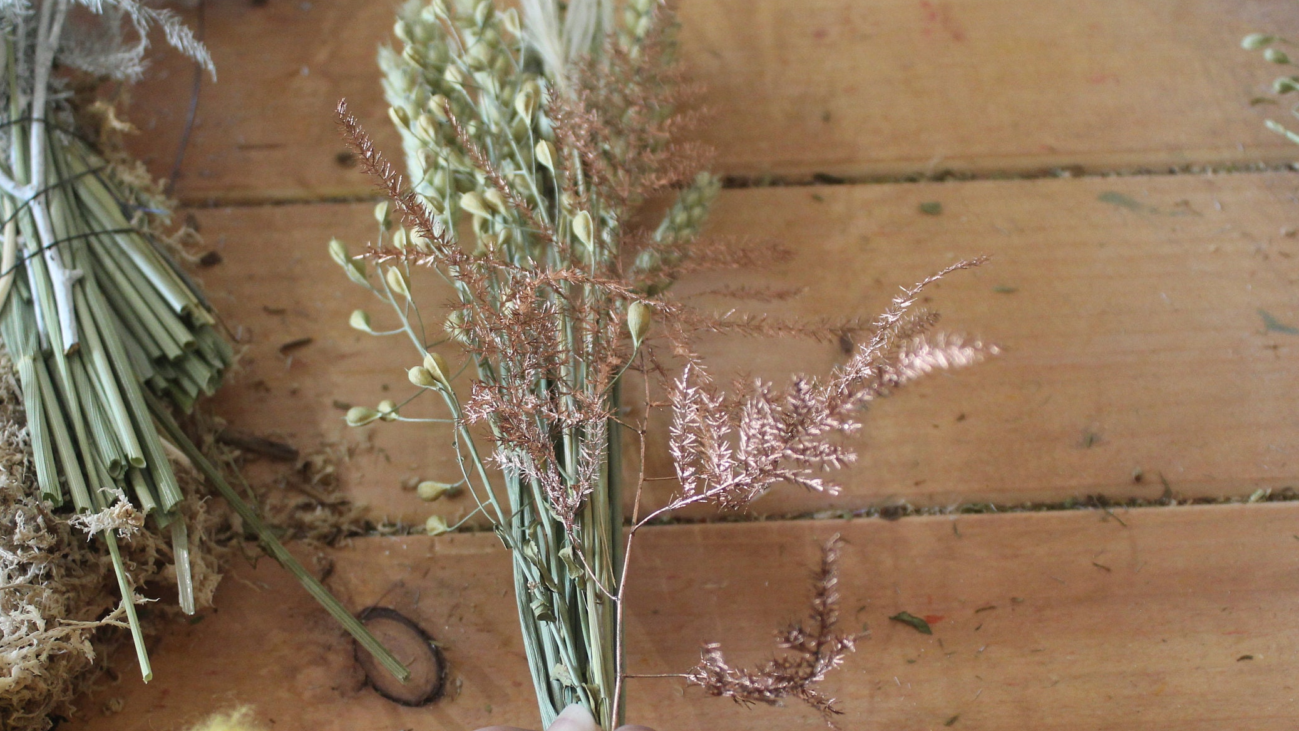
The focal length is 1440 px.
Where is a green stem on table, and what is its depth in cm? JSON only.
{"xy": [273, 540], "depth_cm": 49.8}
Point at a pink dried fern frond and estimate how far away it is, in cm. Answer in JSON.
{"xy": [799, 411], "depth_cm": 40.4}
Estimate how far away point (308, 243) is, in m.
0.56
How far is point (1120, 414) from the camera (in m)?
0.53
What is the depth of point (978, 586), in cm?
50.6
